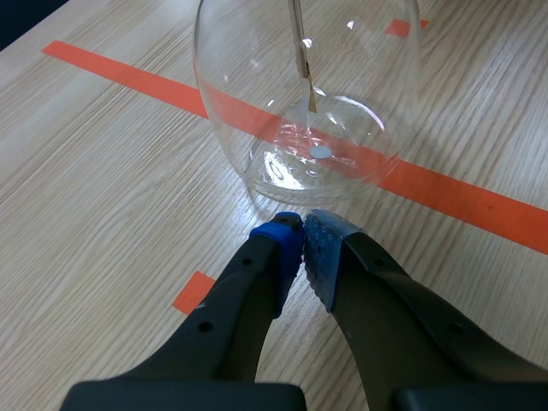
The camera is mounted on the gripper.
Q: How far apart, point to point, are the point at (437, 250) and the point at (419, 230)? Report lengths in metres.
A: 0.012 m
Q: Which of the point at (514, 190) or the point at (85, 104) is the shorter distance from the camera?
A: The point at (514, 190)
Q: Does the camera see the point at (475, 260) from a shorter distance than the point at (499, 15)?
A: Yes
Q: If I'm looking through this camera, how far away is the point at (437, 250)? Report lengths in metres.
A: 0.142 m
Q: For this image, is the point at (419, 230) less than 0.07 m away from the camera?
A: No
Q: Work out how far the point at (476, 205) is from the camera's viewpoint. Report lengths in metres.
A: 0.148 m
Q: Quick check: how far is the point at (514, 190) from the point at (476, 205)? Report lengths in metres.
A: 0.018 m
